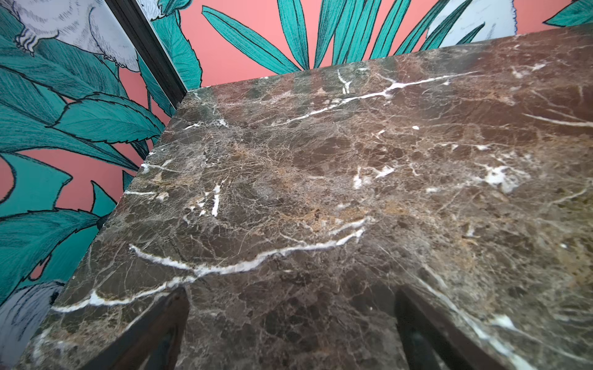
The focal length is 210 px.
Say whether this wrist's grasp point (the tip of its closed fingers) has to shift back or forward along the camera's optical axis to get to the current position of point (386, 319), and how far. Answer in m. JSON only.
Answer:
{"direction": "forward", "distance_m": 0.041}

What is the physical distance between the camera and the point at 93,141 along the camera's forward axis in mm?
278

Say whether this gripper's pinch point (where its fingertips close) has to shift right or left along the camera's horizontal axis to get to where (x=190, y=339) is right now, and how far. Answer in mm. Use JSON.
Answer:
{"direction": "left", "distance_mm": 72}

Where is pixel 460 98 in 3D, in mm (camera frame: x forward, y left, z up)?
(247, -201, 91)

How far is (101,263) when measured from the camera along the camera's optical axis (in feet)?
0.648

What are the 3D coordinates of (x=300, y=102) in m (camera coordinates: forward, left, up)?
(0.304, -0.012, 0.107)

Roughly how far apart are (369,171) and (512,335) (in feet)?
0.453

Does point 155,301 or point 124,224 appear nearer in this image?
point 155,301

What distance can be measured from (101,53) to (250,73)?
0.222m

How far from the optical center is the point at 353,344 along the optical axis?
13.1 cm

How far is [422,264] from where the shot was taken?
0.151m

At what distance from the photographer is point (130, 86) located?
337 millimetres

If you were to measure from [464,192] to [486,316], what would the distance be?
89 mm

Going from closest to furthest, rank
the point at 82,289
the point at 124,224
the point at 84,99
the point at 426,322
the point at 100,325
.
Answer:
the point at 426,322
the point at 100,325
the point at 82,289
the point at 124,224
the point at 84,99

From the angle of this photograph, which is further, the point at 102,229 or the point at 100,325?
the point at 102,229

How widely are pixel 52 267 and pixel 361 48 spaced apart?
510mm

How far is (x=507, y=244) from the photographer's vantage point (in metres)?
0.149

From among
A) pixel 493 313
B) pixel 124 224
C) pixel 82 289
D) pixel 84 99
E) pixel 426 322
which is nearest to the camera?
pixel 426 322

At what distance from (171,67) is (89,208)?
0.268m

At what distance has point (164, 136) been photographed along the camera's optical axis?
0.313 metres

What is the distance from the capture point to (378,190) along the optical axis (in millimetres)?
194

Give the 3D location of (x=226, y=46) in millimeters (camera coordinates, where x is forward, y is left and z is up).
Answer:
(370, 117, 223)

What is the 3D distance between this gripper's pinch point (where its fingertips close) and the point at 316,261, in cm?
7.5

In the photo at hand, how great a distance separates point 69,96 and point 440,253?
16.64 inches

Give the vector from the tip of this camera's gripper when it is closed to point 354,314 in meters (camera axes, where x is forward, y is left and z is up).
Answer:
(0.046, -0.043, -0.034)

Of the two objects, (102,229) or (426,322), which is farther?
(102,229)

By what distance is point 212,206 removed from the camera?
21.7 cm
